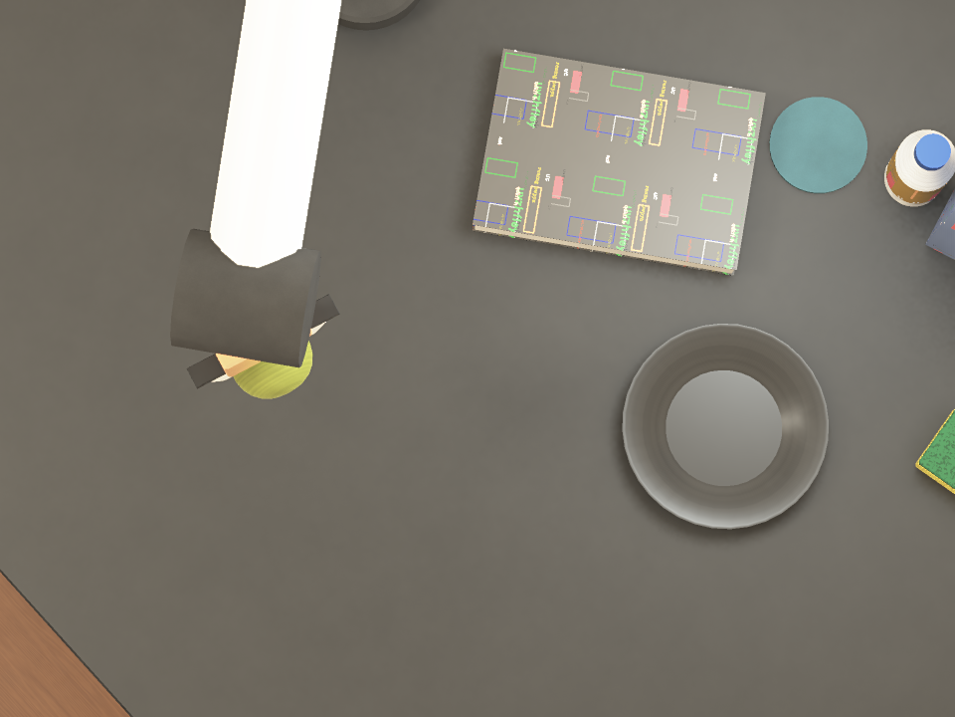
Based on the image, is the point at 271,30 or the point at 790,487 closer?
the point at 271,30

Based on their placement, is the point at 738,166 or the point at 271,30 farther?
the point at 738,166

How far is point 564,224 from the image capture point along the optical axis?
2.73 m

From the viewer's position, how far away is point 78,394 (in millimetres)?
2744

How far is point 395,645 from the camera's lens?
271.5 cm

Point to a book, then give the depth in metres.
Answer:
(619, 161), 2.741 metres

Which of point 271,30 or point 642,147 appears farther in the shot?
point 642,147

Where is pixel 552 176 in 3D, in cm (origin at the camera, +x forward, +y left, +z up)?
(273.9, -6.6, 16.0)

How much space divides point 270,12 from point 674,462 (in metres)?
0.73

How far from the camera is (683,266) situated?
108.66 inches

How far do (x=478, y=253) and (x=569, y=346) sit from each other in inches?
4.55

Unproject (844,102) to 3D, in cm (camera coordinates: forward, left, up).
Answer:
(278.1, -32.9, 23.0)

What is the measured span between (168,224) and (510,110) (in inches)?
12.65

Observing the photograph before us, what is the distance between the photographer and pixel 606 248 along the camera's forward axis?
108.01 inches

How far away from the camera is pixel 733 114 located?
2.75 metres

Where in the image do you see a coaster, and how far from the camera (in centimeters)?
(818,144), 277.2 centimeters

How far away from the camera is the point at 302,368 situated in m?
2.45

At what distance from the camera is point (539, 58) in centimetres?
275.4

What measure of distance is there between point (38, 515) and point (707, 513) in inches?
23.16
